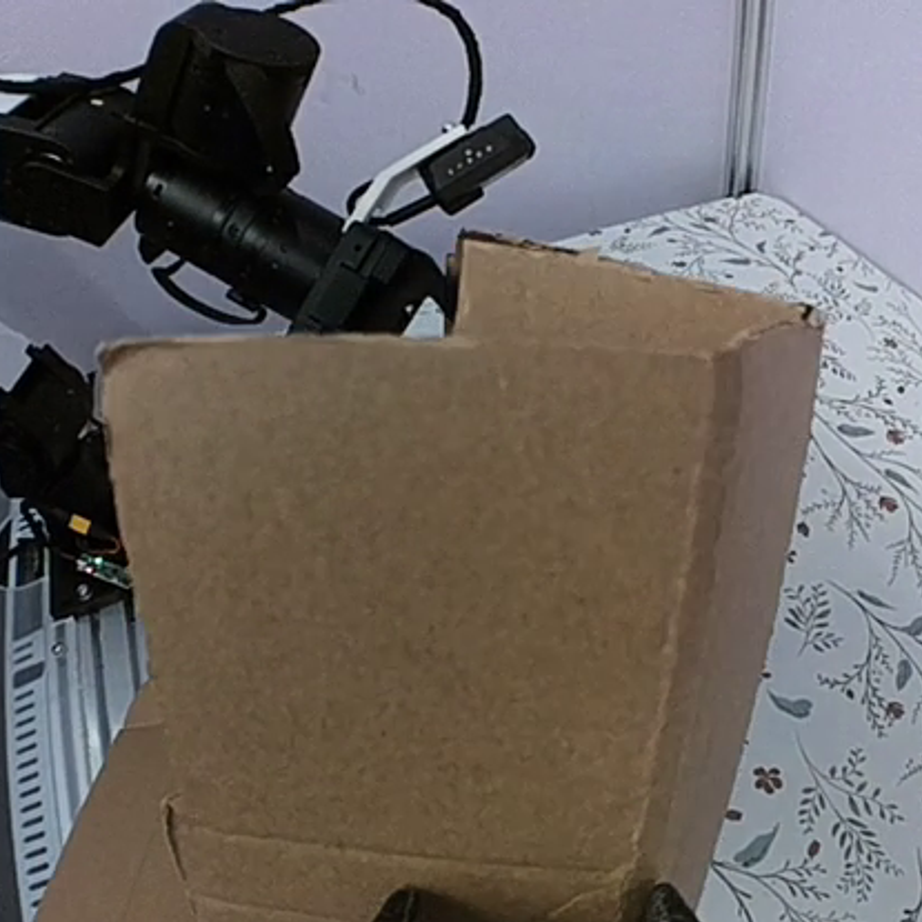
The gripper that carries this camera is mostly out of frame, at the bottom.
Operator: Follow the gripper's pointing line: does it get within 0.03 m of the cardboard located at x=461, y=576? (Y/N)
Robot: N.
